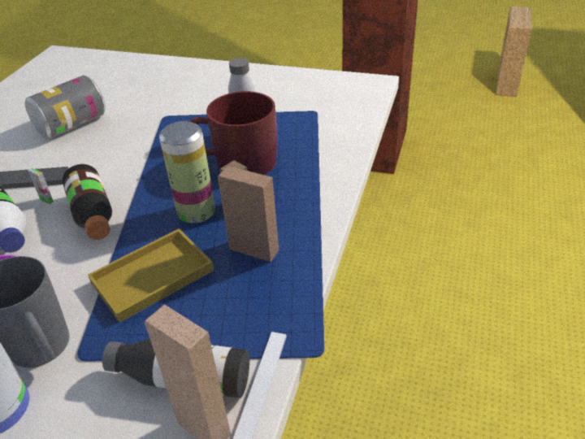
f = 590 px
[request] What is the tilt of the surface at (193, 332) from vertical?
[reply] 90°
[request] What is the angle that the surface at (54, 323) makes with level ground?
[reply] 87°
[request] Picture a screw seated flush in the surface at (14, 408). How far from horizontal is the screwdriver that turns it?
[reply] 0°
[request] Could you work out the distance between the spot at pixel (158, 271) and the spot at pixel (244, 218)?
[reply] 130 millimeters
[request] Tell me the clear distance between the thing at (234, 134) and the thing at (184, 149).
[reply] 59 millimeters
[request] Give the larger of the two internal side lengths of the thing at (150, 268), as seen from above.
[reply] 121 millimeters
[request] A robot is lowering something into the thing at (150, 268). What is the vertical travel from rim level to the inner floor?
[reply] 11 millimeters
